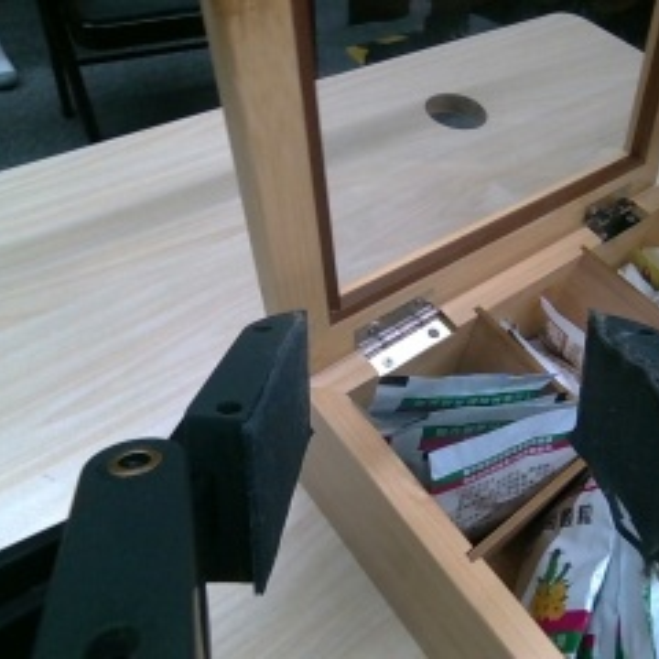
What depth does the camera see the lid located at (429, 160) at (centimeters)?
It's roughly 22.2 centimeters from the lens.

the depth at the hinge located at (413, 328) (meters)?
0.231 meters.

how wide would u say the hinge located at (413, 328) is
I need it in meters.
Something like 0.018 meters.

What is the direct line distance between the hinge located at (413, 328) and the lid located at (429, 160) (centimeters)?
Best guess: 6.3 centimeters.

